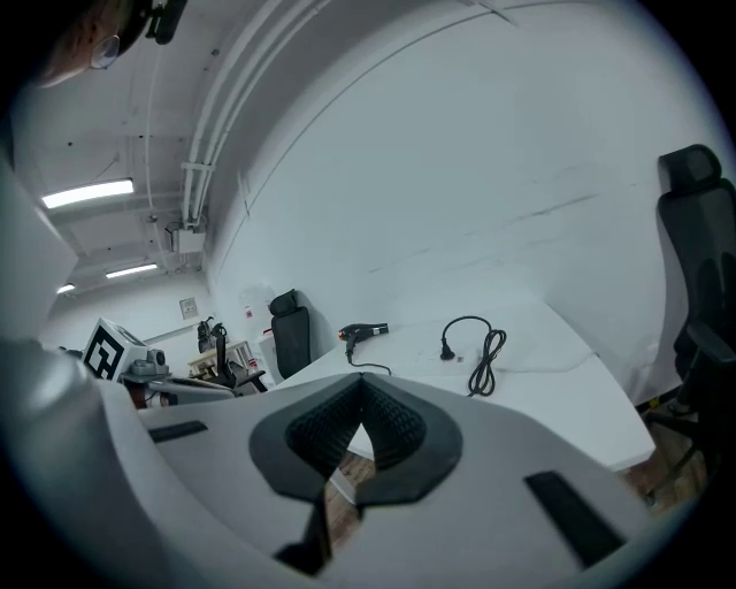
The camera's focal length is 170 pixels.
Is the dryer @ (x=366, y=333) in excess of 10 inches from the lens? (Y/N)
Y

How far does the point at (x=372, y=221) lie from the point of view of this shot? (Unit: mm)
Approximately 818 millimeters

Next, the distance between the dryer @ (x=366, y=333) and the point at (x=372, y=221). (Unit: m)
Approximately 0.547 meters

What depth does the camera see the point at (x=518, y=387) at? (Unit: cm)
Approximately 23.7 centimeters

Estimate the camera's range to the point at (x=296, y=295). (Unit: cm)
Approximately 132.8 centimeters

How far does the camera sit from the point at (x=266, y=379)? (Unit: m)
Approximately 1.439 meters

